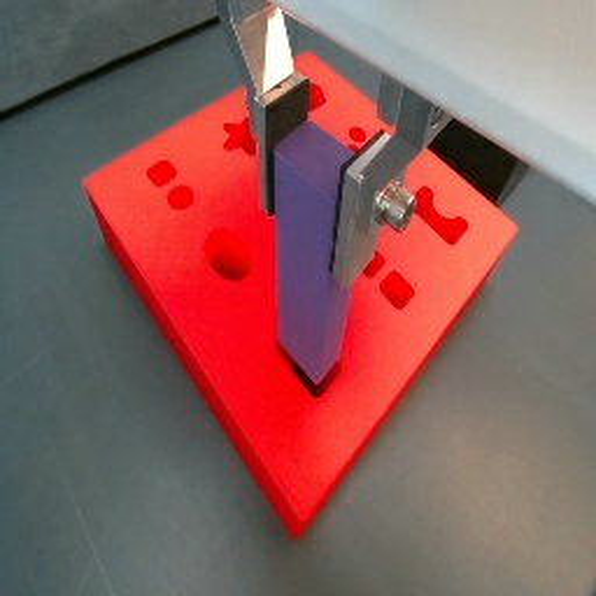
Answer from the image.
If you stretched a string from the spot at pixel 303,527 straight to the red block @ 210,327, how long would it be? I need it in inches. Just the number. 3.8
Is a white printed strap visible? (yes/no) no
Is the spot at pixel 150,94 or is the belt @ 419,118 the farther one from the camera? not in this picture
